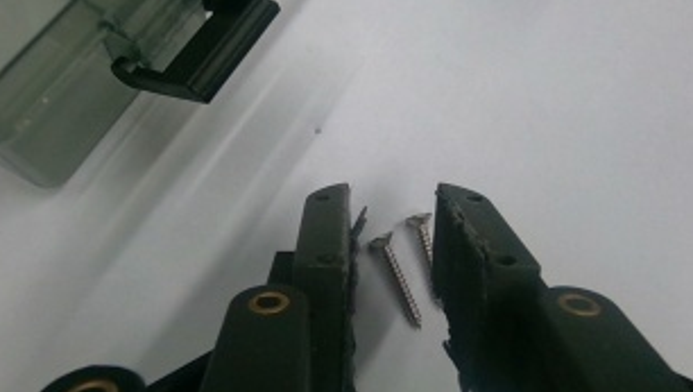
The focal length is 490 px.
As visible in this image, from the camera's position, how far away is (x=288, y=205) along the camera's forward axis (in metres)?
0.126

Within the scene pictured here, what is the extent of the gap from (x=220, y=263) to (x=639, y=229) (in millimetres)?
120

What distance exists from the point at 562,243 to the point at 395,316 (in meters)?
0.054

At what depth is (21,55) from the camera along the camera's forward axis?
7.9 centimetres

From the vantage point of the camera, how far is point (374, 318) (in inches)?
4.77

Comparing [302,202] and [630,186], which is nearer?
[302,202]

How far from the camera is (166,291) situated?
0.375ft

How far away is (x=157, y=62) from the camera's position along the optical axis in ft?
0.326

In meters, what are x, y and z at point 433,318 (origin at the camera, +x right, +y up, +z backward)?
(0.022, -0.031, -0.124)

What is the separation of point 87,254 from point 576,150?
137mm

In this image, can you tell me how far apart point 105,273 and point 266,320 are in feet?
0.212

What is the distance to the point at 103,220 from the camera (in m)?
0.116

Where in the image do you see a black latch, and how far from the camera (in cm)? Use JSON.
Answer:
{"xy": [200, 35], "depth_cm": 10.0}

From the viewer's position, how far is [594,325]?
0.065 m

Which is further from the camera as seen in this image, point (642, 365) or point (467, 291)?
point (467, 291)

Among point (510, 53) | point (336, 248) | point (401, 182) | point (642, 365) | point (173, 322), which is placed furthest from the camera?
point (510, 53)

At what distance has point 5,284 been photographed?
10.8 centimetres

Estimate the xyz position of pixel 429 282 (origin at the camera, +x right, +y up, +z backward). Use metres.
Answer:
(0.021, -0.022, -0.126)
